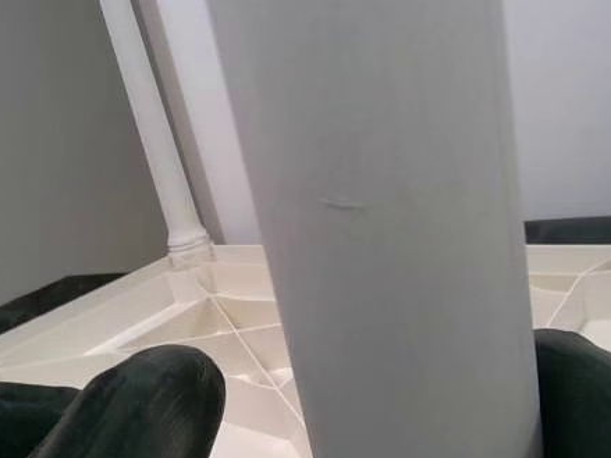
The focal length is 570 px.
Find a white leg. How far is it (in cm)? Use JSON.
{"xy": [369, 81], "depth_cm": 6.2}
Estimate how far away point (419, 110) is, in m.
0.063
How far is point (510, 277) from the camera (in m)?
0.072
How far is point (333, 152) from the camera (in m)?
0.065
